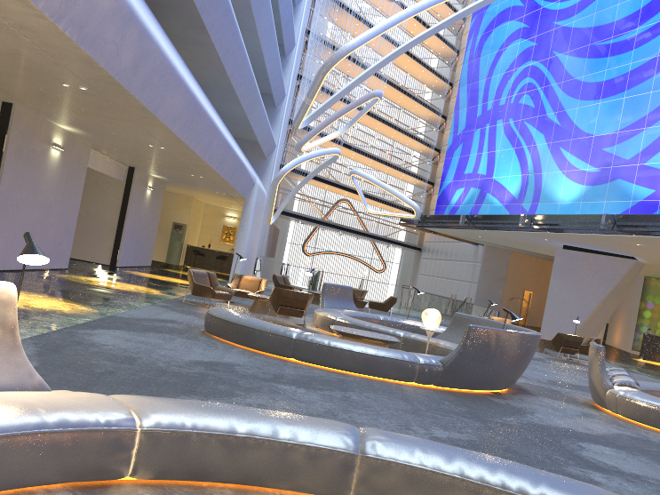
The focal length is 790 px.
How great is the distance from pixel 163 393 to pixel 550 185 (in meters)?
27.3

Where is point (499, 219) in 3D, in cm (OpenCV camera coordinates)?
(693, -112, 3231)

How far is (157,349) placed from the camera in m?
9.73

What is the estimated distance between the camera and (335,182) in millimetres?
49239

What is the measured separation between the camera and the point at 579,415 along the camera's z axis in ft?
36.6

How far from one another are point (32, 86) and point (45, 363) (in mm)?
7301

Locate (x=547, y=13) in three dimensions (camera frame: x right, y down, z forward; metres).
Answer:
(9.55, -10.26, 34.82)

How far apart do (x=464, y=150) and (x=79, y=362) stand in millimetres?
33953

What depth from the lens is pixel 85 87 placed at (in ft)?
40.4

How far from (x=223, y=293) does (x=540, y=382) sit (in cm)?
698

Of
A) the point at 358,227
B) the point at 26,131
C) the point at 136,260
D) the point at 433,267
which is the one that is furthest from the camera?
the point at 433,267

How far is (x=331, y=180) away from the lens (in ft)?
161

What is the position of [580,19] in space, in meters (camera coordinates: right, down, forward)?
(10.20, -9.30, 32.33)

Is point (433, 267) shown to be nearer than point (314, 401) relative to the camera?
No

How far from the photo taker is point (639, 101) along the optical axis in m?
27.9

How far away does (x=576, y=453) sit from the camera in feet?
26.7

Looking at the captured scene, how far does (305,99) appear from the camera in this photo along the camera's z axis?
26435 mm

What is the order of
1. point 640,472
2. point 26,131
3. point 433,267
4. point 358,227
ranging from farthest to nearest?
1. point 433,267
2. point 358,227
3. point 26,131
4. point 640,472

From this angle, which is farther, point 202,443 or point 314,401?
point 314,401

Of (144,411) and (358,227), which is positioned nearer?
(144,411)

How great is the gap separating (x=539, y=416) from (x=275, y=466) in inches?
253

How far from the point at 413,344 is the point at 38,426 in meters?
11.4

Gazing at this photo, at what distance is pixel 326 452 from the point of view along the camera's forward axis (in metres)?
4.77
